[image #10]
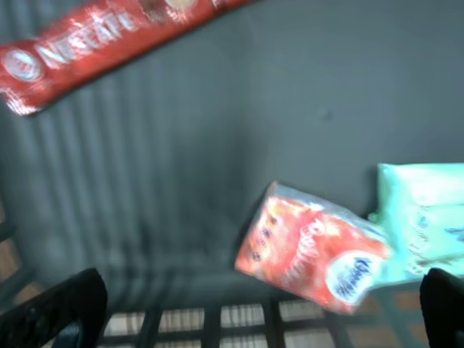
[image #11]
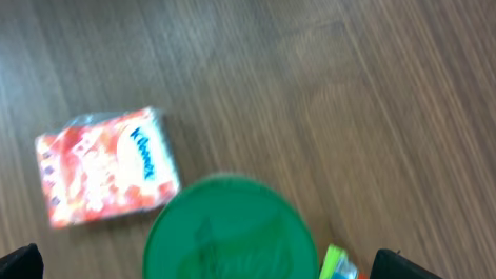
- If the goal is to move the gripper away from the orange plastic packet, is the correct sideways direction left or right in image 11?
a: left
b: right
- b
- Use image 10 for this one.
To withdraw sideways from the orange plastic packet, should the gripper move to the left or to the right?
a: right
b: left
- b
